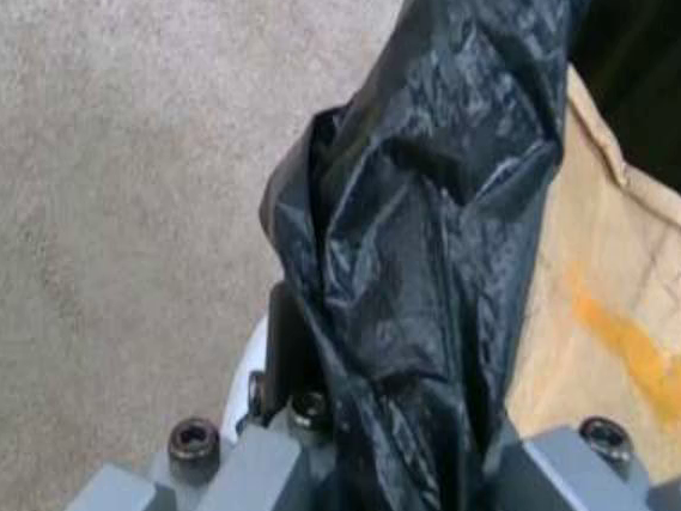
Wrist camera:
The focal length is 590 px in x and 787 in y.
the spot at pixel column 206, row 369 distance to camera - 49 centimeters
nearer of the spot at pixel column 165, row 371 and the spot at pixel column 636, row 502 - the spot at pixel column 636, row 502
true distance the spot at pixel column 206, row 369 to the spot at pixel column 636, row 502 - 44 centimeters
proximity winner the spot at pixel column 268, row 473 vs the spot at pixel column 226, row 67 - the spot at pixel column 268, row 473
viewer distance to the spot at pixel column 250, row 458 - 8 centimeters
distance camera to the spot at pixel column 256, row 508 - 8 centimeters
